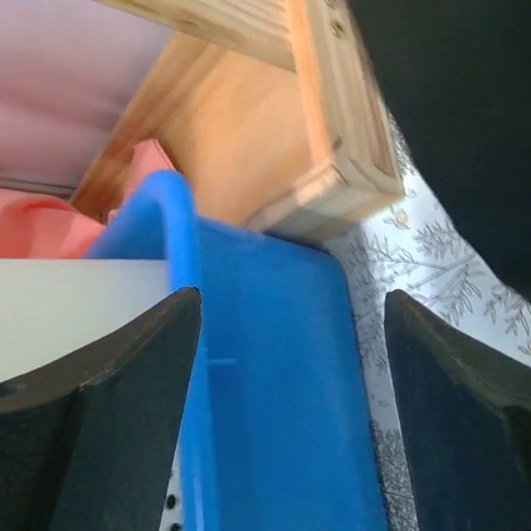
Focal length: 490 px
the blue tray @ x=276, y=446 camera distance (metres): 0.21
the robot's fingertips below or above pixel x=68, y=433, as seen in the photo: above
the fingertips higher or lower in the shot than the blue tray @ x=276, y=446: higher
